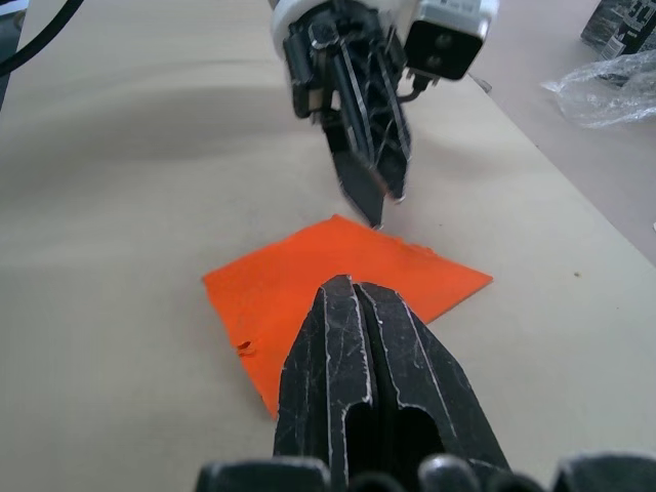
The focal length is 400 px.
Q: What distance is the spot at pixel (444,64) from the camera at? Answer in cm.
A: 20.5 centimeters
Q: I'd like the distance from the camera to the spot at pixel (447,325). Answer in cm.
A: 18.7 centimeters
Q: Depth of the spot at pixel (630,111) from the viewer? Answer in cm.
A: 31.1 centimeters
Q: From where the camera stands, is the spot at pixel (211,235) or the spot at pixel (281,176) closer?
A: the spot at pixel (211,235)
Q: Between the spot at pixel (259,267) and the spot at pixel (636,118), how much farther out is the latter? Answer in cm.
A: 11.3 centimeters
